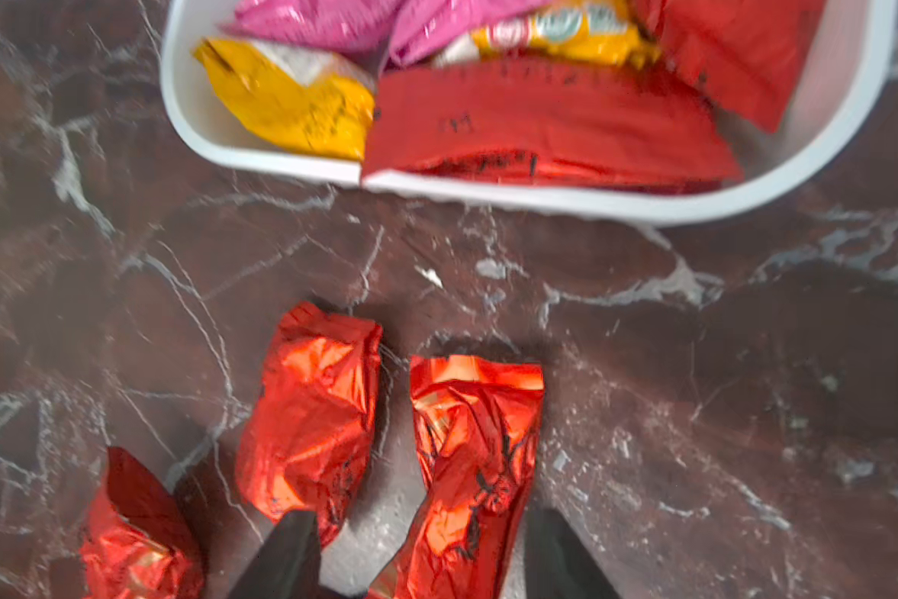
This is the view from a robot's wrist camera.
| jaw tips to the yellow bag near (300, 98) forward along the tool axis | 144 mm |
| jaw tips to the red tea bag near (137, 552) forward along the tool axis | 75 mm |
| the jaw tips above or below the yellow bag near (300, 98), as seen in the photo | below |
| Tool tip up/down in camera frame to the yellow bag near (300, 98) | up |
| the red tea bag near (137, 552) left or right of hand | left |
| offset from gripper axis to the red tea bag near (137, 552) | 118 mm left and 117 mm down |
